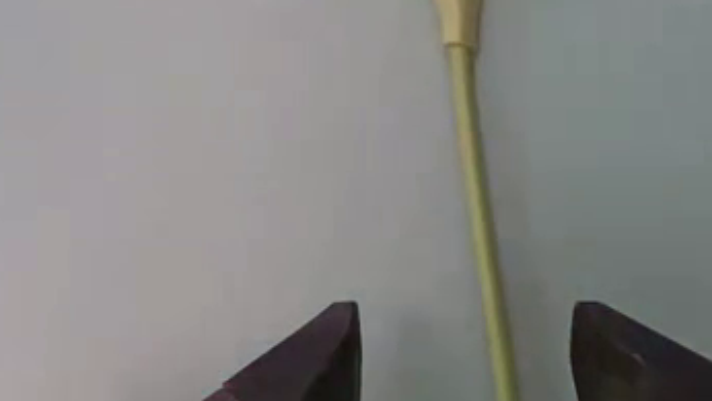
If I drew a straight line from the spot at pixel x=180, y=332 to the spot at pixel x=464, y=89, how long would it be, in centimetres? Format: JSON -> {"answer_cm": 8.3}
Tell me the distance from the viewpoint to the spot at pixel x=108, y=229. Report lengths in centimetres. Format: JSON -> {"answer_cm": 14.8}
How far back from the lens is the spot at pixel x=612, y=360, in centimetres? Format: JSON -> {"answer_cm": 8.5}
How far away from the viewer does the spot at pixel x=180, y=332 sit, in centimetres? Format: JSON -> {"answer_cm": 14.3}
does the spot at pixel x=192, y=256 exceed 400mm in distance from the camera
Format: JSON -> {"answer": false}
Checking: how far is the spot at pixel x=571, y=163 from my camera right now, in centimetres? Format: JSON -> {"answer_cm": 15.3}
